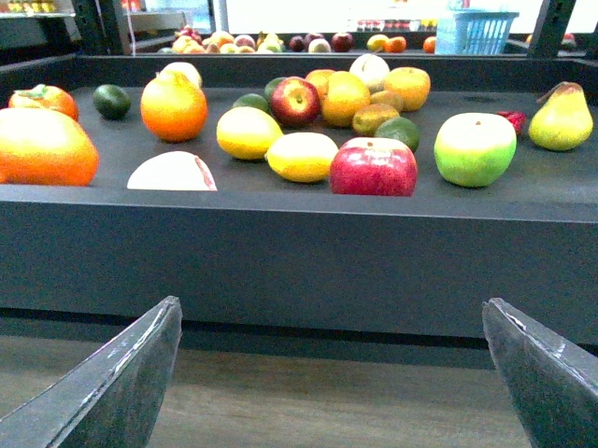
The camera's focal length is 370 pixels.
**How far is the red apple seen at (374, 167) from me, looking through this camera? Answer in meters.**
0.31 meters

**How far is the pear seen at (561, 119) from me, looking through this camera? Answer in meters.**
0.48 meters

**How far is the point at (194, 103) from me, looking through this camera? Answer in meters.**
0.52 meters

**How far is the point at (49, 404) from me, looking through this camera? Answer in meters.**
0.06 meters

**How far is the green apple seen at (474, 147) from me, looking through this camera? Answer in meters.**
0.37 meters

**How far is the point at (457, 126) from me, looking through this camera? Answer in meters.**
0.38 meters

